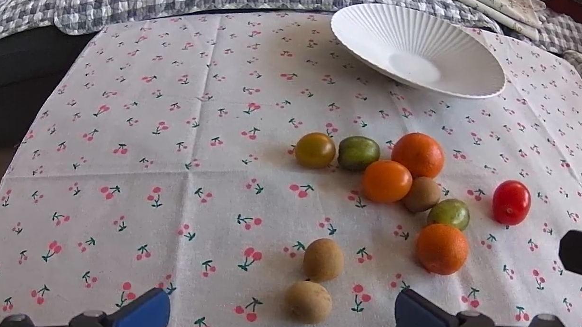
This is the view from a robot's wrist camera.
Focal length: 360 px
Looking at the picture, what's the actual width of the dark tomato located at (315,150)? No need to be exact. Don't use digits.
three centimetres
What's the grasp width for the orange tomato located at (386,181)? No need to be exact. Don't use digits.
four centimetres
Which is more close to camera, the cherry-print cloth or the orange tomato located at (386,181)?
the orange tomato
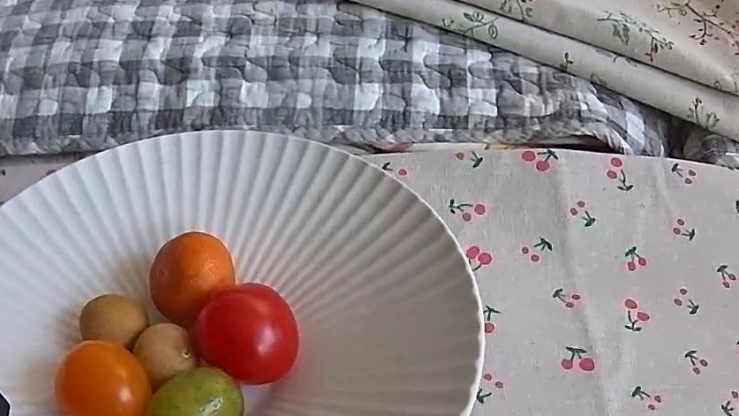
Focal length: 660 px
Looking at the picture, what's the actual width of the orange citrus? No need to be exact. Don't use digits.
four centimetres
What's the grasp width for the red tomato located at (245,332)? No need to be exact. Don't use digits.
four centimetres
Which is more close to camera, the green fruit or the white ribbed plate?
the green fruit
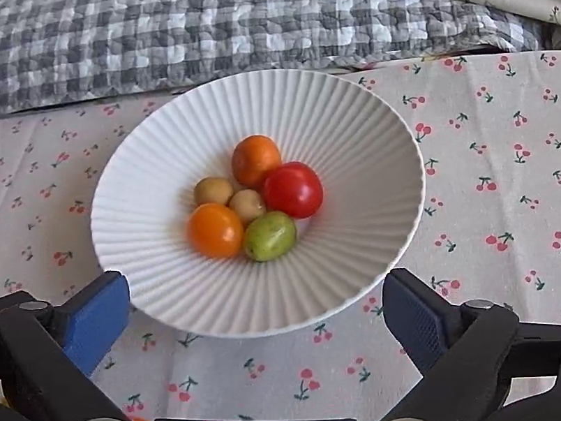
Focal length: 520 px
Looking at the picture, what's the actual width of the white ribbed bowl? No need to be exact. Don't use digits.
twenty-one centimetres
